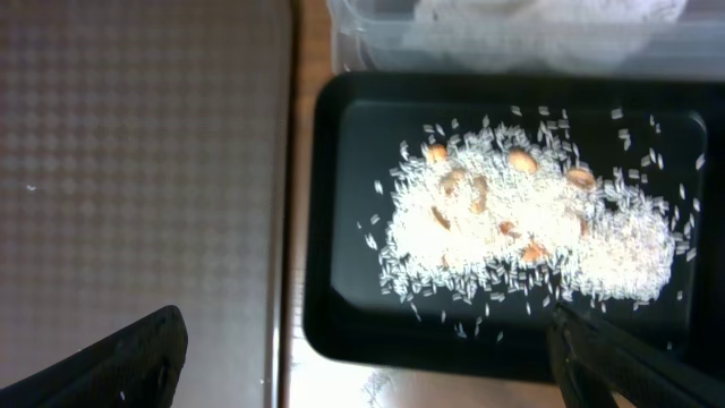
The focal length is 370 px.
Robot self-check: advance 420 mm in gripper direction; still short of the black tray at (376, 107)? Reply YES or NO.
NO
How much do the fingers need to go left or right to get in line with the black tray at (376, 107)?
right: 11 mm
